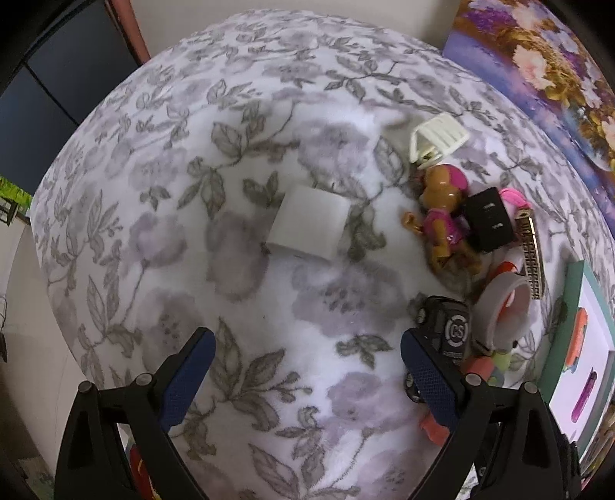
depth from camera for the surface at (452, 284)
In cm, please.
14.9cm.
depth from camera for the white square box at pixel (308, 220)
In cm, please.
13.6cm.
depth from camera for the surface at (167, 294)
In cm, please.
15.3cm.
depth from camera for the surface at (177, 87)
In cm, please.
21.8cm.
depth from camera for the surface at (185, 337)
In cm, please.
14.5cm.
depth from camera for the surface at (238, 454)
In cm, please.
12.4cm.
